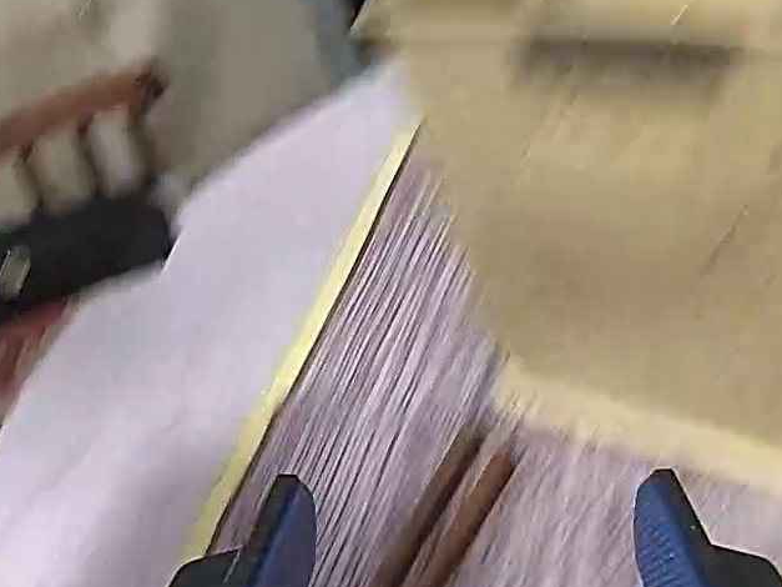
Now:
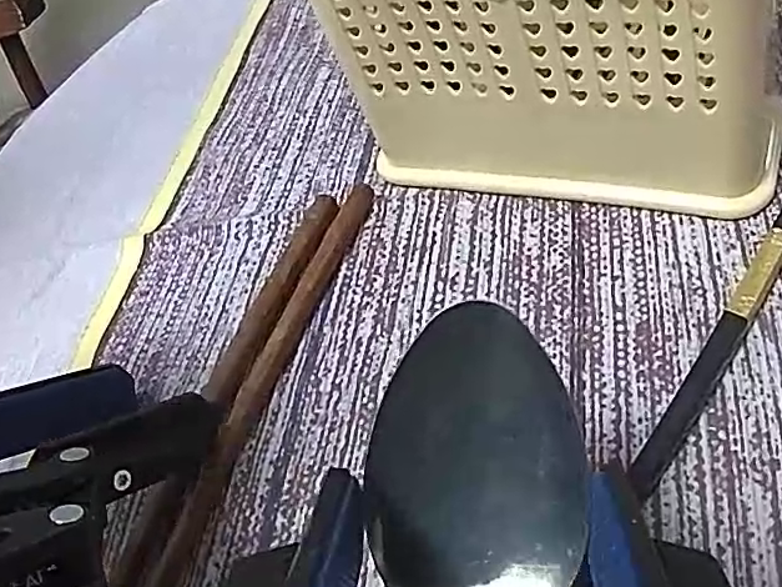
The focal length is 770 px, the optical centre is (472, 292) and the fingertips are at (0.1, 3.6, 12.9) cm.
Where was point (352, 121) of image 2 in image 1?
[478, 324]
